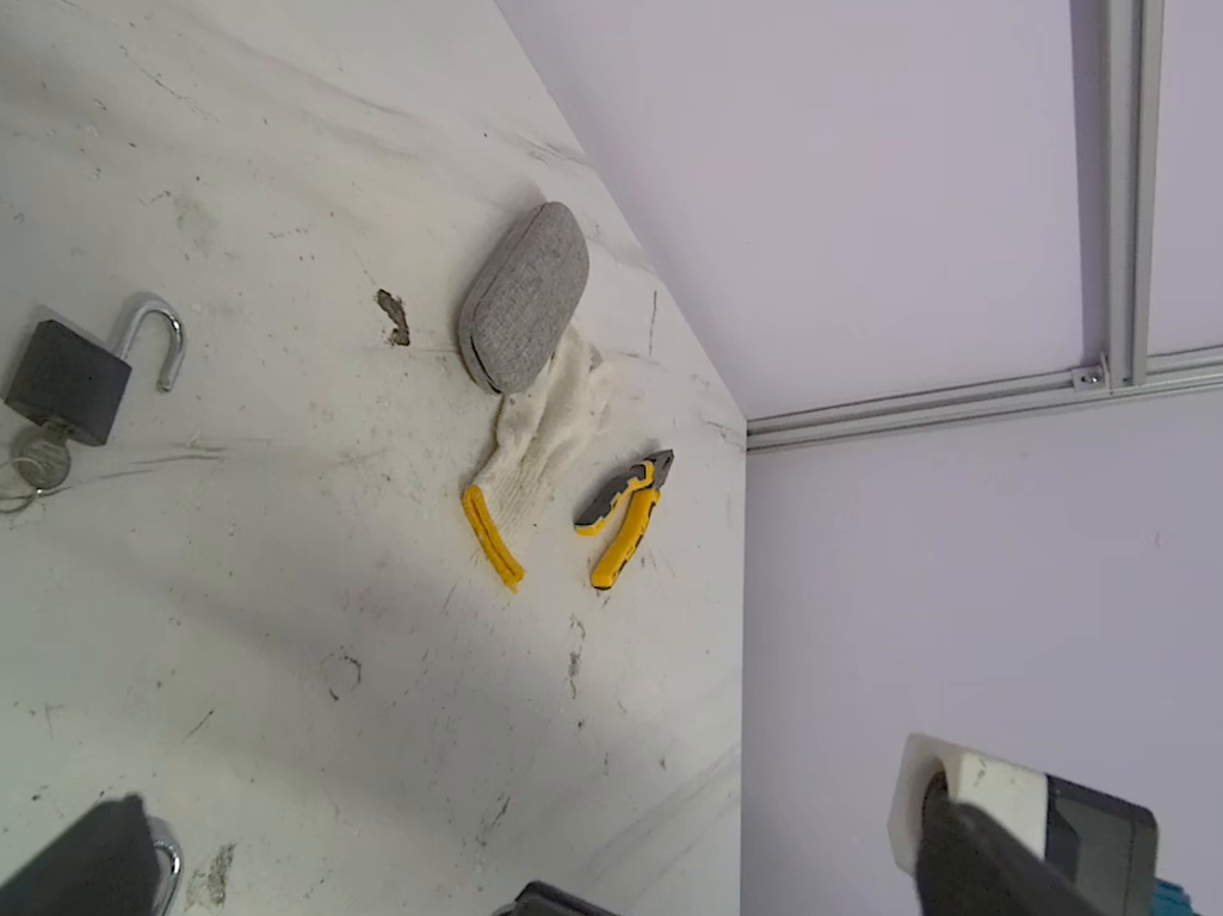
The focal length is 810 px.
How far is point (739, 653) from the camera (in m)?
0.826
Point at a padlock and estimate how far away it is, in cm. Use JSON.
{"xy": [69, 378], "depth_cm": 26.2}
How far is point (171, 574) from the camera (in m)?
0.295
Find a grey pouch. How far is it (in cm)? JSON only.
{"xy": [523, 298], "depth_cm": 47.9}
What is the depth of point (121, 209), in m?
0.300
